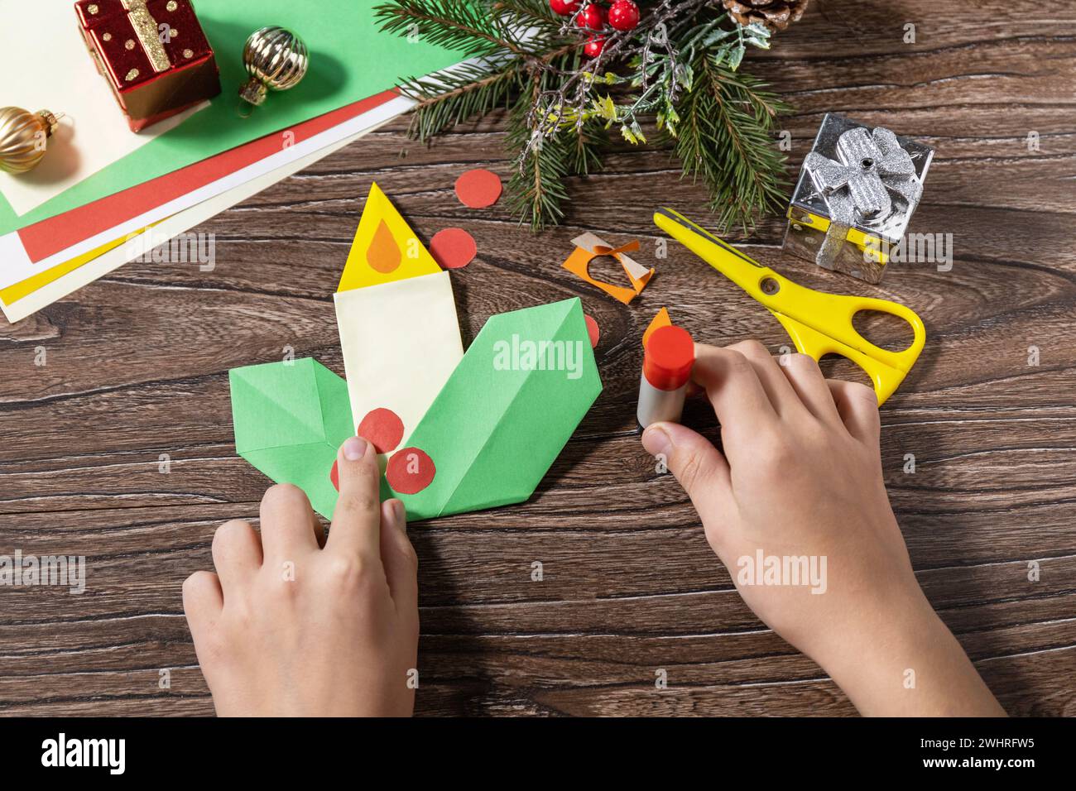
The nearer to the camera, of the gold christmas ornament ball at column 272, row 63 and the glue stick, is the glue stick.
From the glue stick at column 665, row 376 to the yellow scissors at column 805, row 307 it is 0.091 m.
The distance between the camera and the yellow scissors comes out to 0.483 m.
